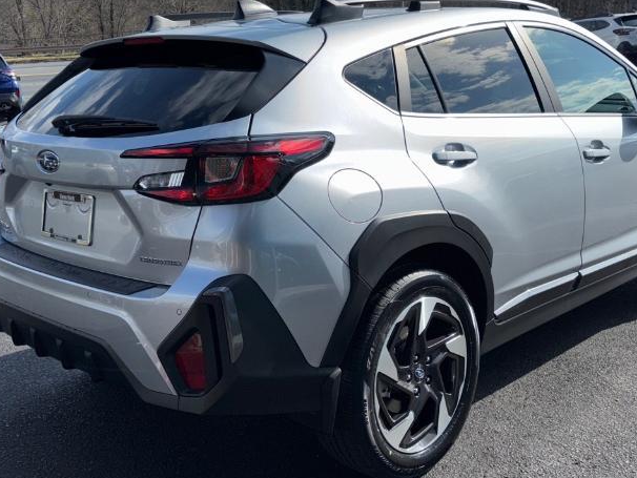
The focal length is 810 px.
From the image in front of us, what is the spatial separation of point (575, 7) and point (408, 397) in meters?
82.6

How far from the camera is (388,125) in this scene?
295 cm

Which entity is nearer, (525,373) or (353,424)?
(353,424)

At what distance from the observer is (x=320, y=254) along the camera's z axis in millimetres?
2662

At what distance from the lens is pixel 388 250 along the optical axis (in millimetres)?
2830

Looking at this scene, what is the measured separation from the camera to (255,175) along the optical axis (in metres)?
2.57

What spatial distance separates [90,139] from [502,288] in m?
1.79

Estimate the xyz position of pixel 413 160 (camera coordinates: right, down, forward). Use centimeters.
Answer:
(35, -29, 299)

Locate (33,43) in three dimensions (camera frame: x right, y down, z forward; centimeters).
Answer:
(-2417, -1655, 6726)

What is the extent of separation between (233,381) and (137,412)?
1326 mm

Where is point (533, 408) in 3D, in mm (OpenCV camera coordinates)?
(964, 756, 3683)

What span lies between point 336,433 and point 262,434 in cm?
75

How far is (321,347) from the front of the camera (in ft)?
8.96

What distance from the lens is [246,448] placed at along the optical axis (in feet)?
11.3

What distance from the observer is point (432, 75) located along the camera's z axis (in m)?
3.25

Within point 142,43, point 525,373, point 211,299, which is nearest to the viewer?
point 211,299

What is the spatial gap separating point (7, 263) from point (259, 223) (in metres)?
1.21

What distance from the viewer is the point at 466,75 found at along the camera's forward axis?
11.1 feet

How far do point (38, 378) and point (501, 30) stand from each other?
283cm

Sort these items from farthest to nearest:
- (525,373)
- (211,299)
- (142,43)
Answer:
(525,373) > (142,43) > (211,299)

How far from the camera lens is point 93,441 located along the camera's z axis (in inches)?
137

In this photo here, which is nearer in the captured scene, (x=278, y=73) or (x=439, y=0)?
(x=278, y=73)

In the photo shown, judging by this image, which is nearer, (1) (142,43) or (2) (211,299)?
(2) (211,299)
